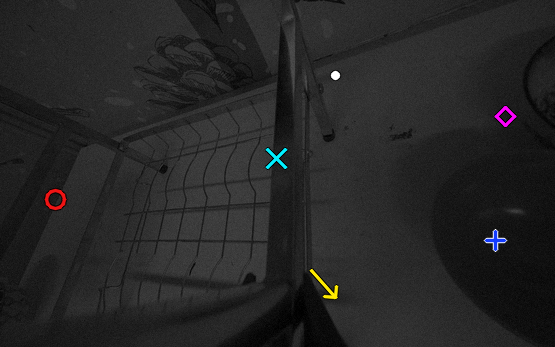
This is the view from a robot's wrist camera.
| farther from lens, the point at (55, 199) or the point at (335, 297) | The point at (55, 199). |
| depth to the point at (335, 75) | 0.295 m. |
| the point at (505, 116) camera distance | 0.193 m. |
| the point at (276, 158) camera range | 0.102 m. |
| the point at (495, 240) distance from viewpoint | 0.152 m. |
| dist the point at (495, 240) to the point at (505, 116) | 0.123 m. |
